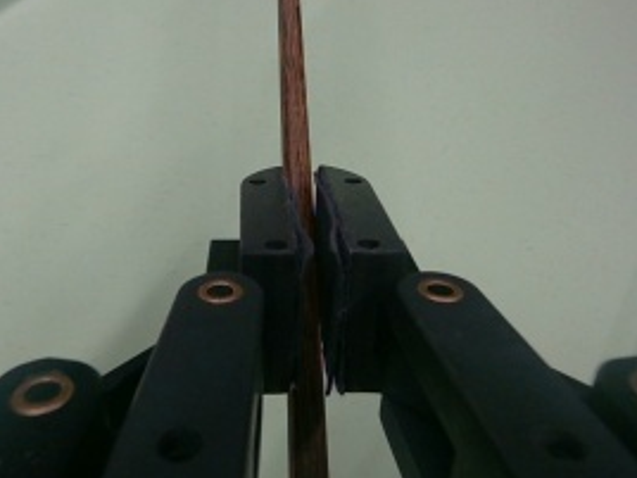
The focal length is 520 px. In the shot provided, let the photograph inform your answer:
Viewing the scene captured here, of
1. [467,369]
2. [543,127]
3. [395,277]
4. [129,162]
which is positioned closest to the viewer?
[467,369]

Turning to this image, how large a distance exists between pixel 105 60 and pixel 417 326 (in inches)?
6.70

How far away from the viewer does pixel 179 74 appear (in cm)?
19.2

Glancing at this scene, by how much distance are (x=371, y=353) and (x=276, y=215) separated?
3.0 centimetres

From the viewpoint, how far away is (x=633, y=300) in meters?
0.176

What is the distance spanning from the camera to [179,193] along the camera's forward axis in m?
0.167

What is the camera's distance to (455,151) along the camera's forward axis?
0.641ft

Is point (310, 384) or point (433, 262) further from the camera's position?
point (433, 262)

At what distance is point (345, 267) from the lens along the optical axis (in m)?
0.085

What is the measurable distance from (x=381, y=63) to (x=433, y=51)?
0.025 metres

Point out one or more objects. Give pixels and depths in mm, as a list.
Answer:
- chopstick (295, 129): 124 mm

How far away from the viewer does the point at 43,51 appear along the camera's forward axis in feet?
0.610

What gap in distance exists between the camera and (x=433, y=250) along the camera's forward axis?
0.567 feet

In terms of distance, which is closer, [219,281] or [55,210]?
[219,281]

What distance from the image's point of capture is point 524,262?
0.579 feet

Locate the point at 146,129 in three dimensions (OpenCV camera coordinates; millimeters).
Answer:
(-61, -39, 177)

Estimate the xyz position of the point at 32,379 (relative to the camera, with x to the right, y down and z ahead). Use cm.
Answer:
(-3.5, 1.7, 6.0)

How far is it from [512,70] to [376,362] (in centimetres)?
17.6
